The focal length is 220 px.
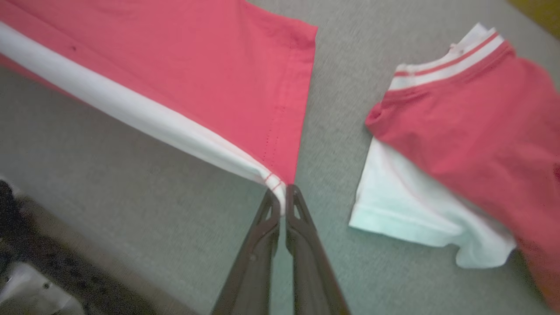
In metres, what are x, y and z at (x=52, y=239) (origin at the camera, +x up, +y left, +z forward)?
(-0.052, 0.184, 0.166)

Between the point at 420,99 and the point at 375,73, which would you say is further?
the point at 375,73

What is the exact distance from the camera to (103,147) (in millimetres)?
164

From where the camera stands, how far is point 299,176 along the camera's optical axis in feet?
0.565

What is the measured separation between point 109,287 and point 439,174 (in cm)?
26.5

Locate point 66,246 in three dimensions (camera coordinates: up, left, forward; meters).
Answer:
(-0.057, 0.171, 0.165)

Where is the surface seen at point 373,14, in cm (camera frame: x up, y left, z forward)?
(16.9, -9.8, 22.1)

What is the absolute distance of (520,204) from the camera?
140 millimetres

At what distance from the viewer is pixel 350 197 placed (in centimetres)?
17.3

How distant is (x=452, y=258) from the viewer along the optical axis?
0.175 meters

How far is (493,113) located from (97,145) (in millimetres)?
307

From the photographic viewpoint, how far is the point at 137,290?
162 mm

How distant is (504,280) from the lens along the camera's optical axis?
0.176 meters

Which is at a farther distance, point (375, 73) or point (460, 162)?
point (375, 73)

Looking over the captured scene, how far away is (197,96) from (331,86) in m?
0.114

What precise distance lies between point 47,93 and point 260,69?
0.576 ft

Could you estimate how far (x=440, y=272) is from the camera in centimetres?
17.3

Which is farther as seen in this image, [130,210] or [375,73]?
[375,73]

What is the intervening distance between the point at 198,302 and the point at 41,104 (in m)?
0.203

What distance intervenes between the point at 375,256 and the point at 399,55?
193 mm

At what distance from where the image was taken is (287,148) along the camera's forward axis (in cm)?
16.4
